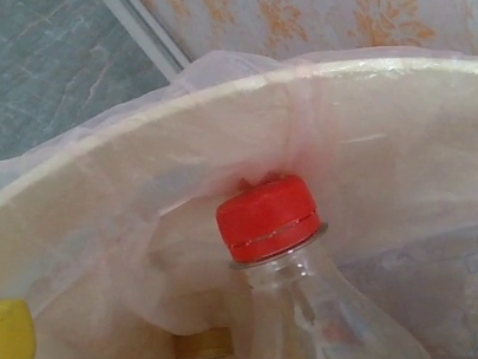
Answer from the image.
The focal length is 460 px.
how should the end effector move to reach the bin at pixel 414,144, relative to itself
Give it in inches.
=> 1.6 inches right, 0.7 inches up and 1.8 inches forward.
